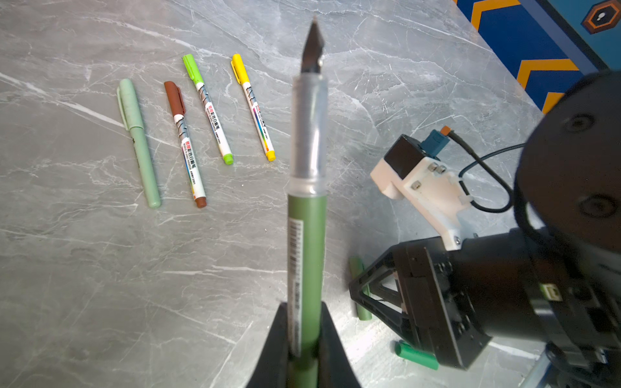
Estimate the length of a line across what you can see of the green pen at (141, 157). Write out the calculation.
Real span: about 13.6 cm
Edges: (122, 79), (154, 208)
Apparent span = sqrt((154 - 122)^2 + (208 - 79)^2) = 133 px
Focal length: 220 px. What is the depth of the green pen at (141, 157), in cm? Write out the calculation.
Distance = focal length * real span / apparent span = 220 * 13.6 / 133 = 22.5 cm
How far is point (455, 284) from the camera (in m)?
0.15
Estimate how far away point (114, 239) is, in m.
0.19
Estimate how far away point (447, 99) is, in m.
0.36
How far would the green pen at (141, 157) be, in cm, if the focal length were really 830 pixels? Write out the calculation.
Distance = focal length * real span / apparent span = 830 * 13.6 / 133 = 84.9 cm
